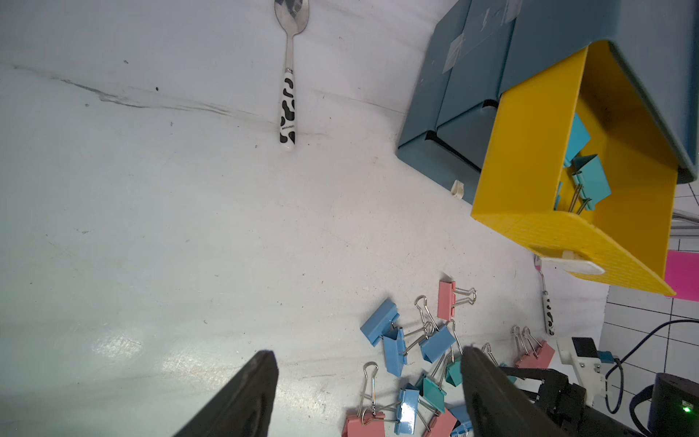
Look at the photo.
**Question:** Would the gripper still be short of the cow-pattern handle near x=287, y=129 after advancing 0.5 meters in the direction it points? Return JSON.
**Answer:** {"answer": false}

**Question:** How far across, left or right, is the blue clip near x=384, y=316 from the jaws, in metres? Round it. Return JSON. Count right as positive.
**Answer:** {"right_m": 0.03}

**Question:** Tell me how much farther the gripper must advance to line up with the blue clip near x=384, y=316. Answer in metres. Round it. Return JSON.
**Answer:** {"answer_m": 0.16}

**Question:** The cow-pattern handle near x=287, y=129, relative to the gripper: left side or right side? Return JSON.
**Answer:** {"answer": "left"}

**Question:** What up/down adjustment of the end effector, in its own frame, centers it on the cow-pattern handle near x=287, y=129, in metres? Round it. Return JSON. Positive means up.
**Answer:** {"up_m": 0.05}

